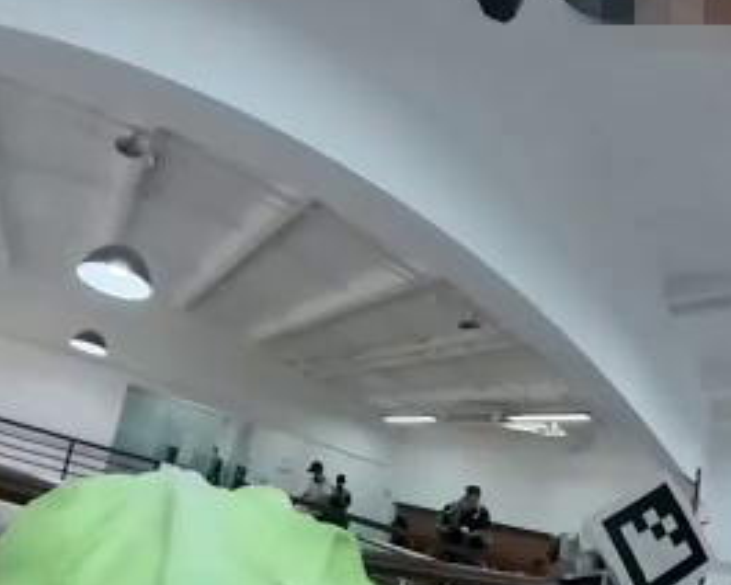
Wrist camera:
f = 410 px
straight-line distance the spot at (302, 100) to the spot at (489, 415) (metres) = 6.02
point-to-point distance the spot at (199, 332)–the spot at (12, 97) (metres) = 4.57
extra depth of the spot at (12, 97) over the spot at (302, 100) (metres) = 1.16
farther from lens, the spot at (489, 415) or the spot at (70, 302) = spot at (489, 415)
